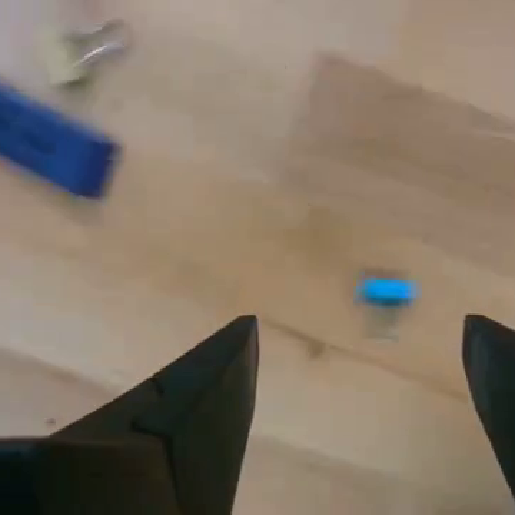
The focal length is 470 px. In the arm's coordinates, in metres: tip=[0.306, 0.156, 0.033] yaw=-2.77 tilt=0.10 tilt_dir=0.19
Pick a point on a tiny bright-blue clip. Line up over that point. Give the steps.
Tiny bright-blue clip: pixel (386, 292)
Spot straight below the gripper: (375, 278)
Error right in the picture ~ 0.004 m
Error up in the picture ~ -0.005 m
Picture right, in the arm's axes = (cos(yaw), sin(yaw)) = (cos(-2.77), sin(-2.77)) = (-0.932, -0.363)
Picture up, in the arm's axes = (-sin(yaw), cos(yaw)) = (0.363, -0.932)
Move = error right * picture right + error up * picture up = 0.004 * (-0.932, -0.363) + (-0.005) * (0.363, -0.932) = (-0.006, 0.003) m
Goal = tip + move = (0.306, 0.156) + (-0.006, 0.003) = (0.300, 0.159) m
Distance to move = sqrt((-0.006)**2 + 0.003**2) = 0.007 m
Lined up to begin with (within 0.02 m)? 0.007 < 0.02, so yes
